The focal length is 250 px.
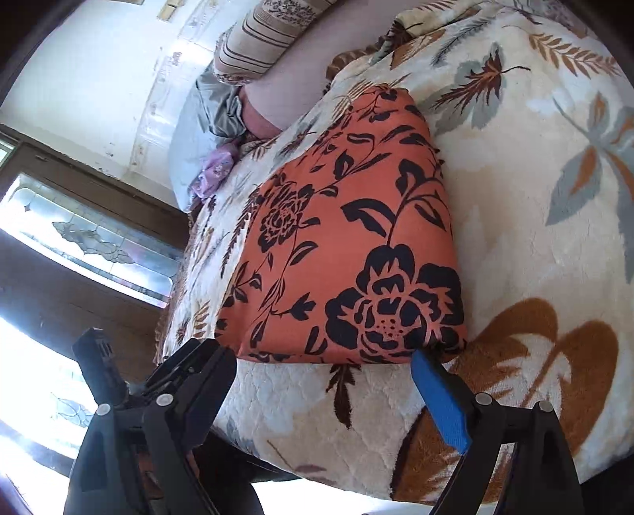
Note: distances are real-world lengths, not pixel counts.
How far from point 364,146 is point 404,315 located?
0.502 ft

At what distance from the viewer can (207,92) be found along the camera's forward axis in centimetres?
67.6

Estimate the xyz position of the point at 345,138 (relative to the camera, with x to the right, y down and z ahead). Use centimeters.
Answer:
(2.7, -12.0, 22.4)

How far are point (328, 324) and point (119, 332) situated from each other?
122.2cm

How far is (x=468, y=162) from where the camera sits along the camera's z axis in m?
0.158

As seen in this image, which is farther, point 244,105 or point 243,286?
point 244,105

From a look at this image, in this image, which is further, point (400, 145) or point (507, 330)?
point (400, 145)

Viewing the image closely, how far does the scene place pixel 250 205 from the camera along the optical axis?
1.667ft

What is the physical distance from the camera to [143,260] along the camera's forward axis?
1.081 m

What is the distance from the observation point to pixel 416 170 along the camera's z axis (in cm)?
13.7

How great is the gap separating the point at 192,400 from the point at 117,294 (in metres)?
1.251

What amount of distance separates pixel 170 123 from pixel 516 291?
1.326 metres

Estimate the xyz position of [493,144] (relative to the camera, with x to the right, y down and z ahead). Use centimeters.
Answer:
(14.1, -9.6, 14.4)

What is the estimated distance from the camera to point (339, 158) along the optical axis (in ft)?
0.700

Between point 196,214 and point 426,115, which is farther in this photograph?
point 196,214

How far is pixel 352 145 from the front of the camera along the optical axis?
0.684 feet

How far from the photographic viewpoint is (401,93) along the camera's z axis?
0.209 metres

